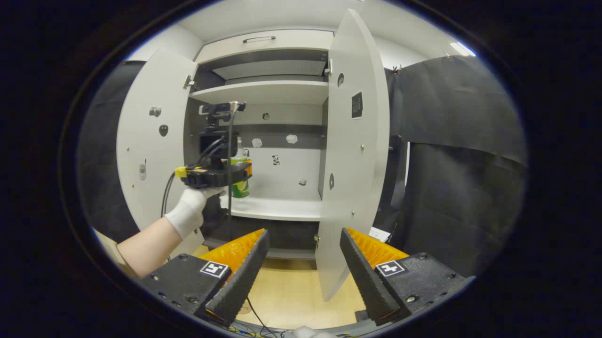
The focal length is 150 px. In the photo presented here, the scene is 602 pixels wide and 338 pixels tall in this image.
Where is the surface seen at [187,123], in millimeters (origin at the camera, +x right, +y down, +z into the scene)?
(-387, -192, 379)

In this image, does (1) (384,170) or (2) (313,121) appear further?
(2) (313,121)

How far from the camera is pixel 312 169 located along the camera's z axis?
699mm

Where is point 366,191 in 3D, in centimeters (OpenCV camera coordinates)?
(7.6, 2.5, 16.4)

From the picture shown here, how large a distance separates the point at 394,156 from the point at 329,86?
0.322m

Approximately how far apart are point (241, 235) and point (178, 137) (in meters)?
0.535

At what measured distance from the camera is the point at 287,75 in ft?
1.859

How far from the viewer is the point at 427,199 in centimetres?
62.9

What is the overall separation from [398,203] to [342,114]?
3.330 ft

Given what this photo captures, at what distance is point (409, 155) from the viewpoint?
815 mm

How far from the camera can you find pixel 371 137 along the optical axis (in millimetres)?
152

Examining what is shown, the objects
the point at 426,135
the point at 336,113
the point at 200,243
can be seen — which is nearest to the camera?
the point at 336,113

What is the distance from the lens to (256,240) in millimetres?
123

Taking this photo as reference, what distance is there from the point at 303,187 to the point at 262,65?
658mm

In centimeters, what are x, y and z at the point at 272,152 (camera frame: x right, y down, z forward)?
(-13.0, -10.6, 67.5)

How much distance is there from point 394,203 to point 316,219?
0.833 metres

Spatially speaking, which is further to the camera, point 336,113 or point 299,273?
point 299,273

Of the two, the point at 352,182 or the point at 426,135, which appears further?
the point at 426,135

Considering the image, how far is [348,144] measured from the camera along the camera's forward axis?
9.02 inches

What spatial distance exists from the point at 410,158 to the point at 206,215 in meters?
1.202

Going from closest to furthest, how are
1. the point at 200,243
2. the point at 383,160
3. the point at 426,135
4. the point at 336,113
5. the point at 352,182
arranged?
the point at 383,160 < the point at 352,182 < the point at 336,113 < the point at 200,243 < the point at 426,135

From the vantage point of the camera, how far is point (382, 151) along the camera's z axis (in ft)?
0.465

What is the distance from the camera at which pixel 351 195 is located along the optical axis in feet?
0.695
